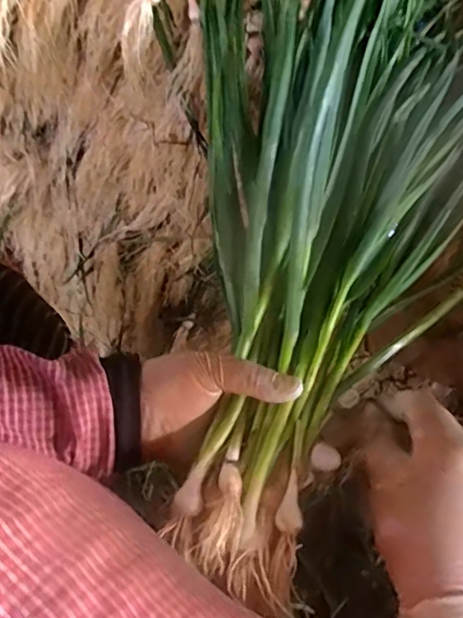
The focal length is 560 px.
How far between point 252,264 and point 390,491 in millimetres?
164

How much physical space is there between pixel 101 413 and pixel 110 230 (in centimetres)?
37.5

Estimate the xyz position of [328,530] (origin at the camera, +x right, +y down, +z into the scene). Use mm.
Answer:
(135, 305, 797)

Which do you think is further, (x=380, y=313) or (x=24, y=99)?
(x=24, y=99)

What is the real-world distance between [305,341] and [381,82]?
9.24 inches

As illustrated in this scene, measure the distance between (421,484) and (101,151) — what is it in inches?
18.48

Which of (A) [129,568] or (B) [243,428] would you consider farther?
(B) [243,428]

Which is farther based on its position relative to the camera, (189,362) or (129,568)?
(189,362)

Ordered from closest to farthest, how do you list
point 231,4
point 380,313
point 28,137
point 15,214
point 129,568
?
point 129,568 < point 380,313 < point 231,4 < point 28,137 < point 15,214

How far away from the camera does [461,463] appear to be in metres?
0.312

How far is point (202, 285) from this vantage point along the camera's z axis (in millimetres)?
602

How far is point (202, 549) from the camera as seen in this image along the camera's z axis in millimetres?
320

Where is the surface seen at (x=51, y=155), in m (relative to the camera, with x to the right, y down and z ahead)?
(-0.215, -0.184, 0.651)

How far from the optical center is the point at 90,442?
0.351 m

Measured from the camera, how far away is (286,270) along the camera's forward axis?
382 millimetres

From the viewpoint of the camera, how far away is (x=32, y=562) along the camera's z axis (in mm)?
236

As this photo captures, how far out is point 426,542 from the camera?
0.993 ft

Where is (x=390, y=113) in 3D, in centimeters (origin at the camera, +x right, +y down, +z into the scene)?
(13.2, -16.3, 45.3)

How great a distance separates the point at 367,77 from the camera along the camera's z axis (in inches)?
17.40

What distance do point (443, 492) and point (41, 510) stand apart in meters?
0.206

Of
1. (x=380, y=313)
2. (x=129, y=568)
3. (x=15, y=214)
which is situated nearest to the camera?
(x=129, y=568)

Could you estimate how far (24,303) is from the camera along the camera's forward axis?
0.517 meters

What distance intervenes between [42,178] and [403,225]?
1.528 feet
